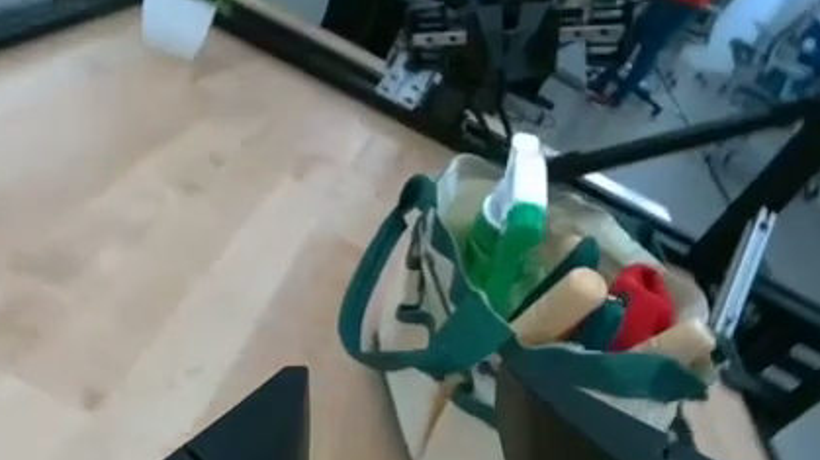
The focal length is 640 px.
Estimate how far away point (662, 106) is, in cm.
473.3
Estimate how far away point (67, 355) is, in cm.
33.4
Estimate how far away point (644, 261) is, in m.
0.365
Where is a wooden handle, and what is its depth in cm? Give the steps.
Position in the image: (576, 296)
Edge pixels: (520, 341), (599, 277)
Size in the image = sqrt((599 - 520)**2 + (341 - 277)**2) = 102 px
Actual size ~ 4.1 cm
Depth = focal length * actual size / size in the image = 640 * 4.1 / 102 = 25.7 cm
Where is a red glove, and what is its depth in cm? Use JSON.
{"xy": [637, 286], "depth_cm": 33.8}
